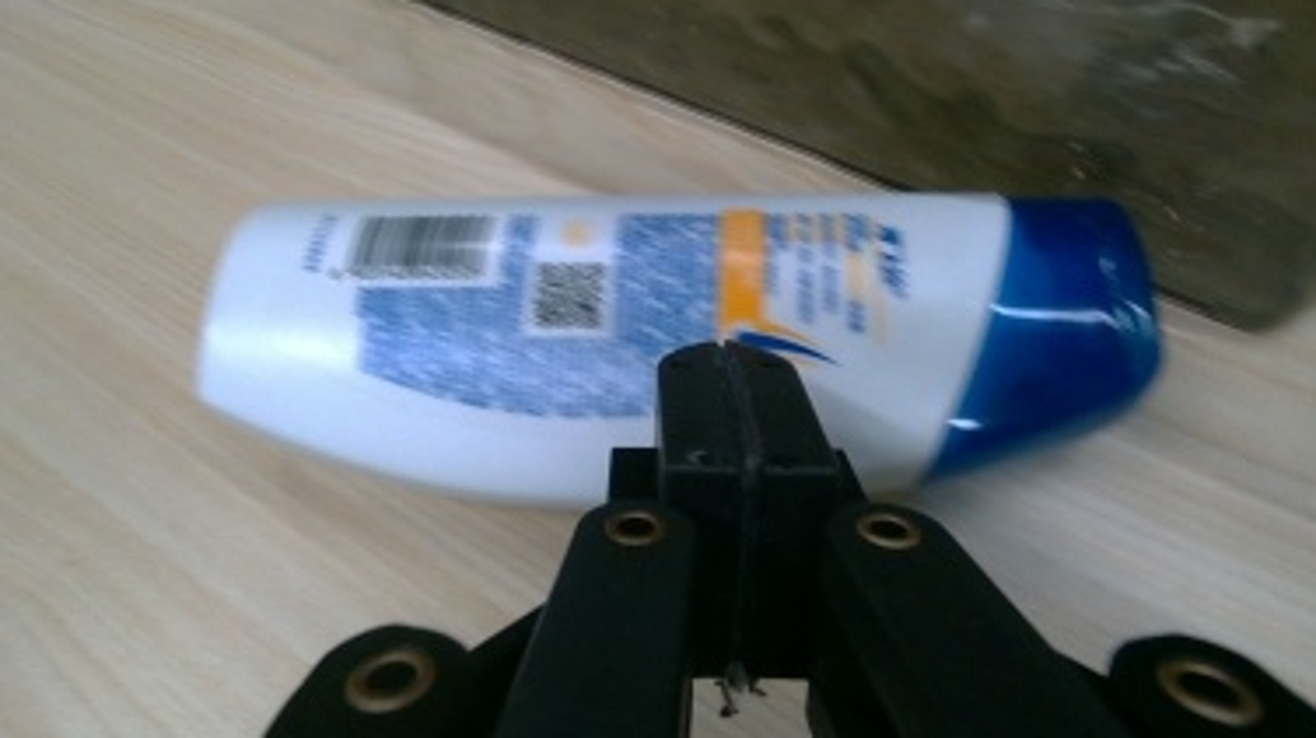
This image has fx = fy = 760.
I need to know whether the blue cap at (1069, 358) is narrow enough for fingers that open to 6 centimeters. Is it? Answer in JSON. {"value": true}
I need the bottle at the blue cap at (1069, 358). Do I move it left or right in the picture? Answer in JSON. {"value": "right"}
